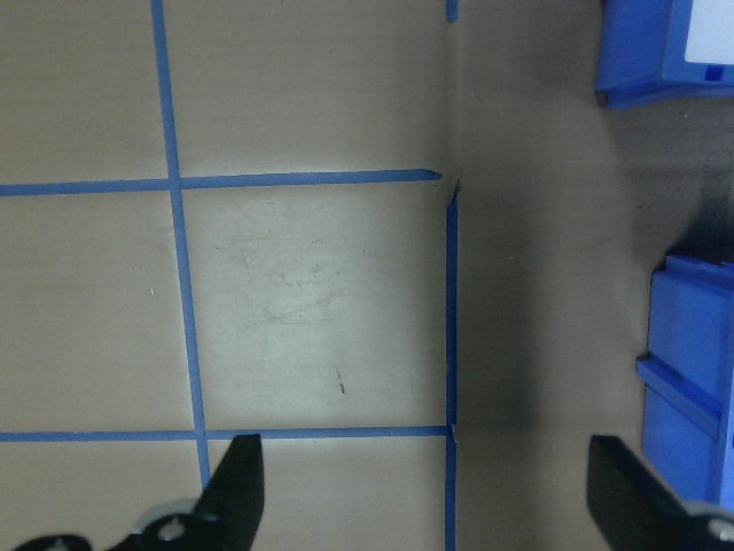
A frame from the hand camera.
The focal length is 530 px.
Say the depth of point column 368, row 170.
45.6 centimeters

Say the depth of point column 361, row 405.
50.1 centimeters

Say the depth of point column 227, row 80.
44.5 centimeters

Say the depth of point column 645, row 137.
44.4 centimeters

